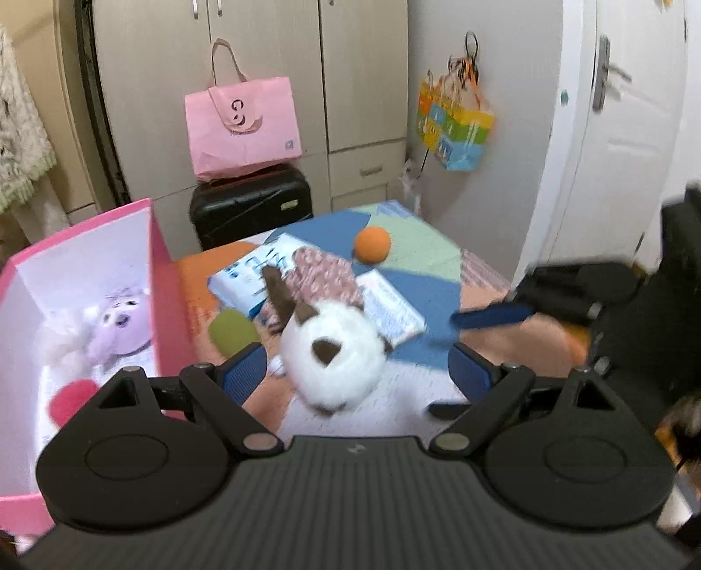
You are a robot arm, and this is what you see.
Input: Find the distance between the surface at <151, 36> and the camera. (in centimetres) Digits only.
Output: 60.3
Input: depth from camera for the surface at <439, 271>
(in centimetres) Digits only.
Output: 35.8
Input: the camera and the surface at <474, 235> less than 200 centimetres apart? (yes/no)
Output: Yes
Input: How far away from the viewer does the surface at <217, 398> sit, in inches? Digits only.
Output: 3.0
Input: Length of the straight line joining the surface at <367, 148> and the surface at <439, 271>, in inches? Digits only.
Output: 37.0
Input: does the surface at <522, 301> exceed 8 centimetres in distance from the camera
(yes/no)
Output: Yes
